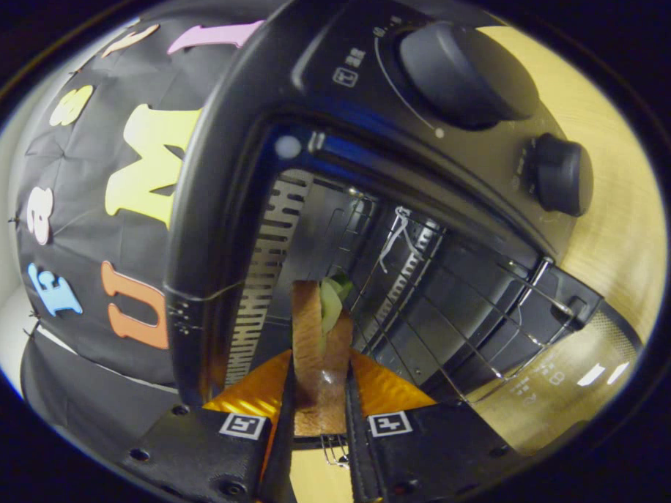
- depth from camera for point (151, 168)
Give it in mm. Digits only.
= 387
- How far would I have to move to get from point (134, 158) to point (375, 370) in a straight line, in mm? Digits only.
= 668
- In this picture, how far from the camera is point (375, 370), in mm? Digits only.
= 107
